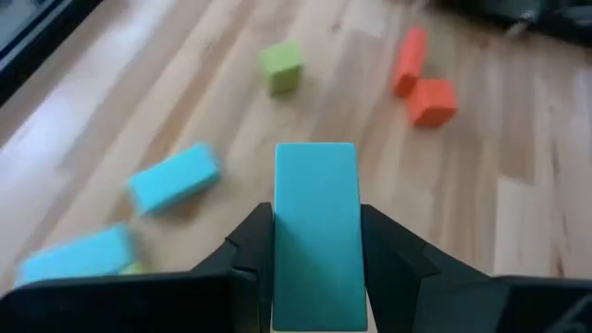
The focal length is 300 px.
**I need the width of the green cube. (in inches) Reply in plain English.**
From the image, the width of the green cube is estimated at 1.3 inches.

**farther from camera: the green cube or the cyan block? Reply in plain English.**
Of the green cube and the cyan block, the one with the larger depth is the green cube.

**What's the spatial distance between the cyan block at (315,230) and the green cube at (280,67), in inches? Reply in plain English.**
The real-world distance between the cyan block and the green cube is approximately 7.4 inches.

